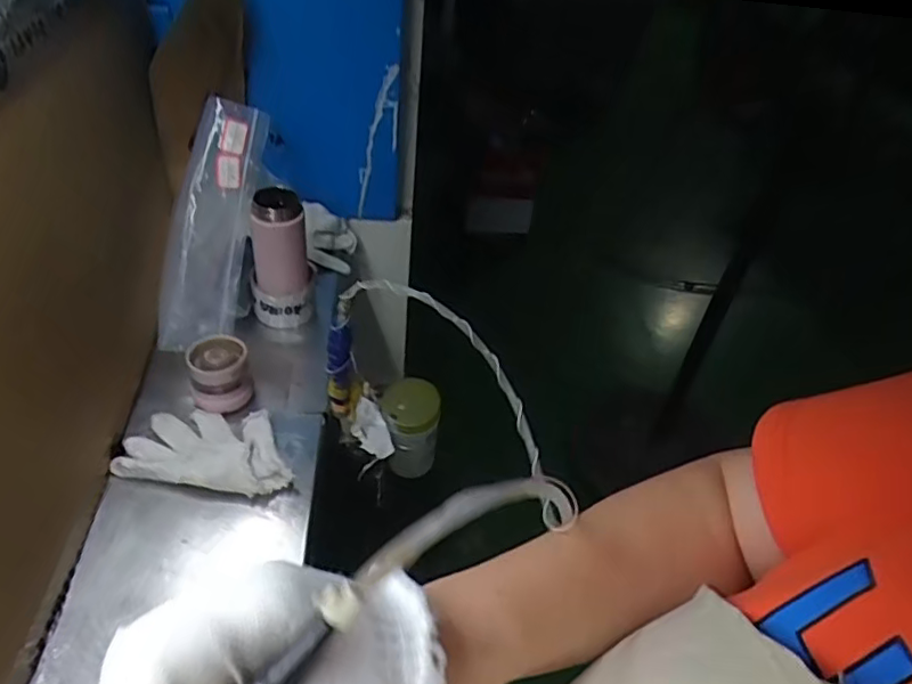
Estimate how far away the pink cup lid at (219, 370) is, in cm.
77.0
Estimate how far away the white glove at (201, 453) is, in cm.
72.3
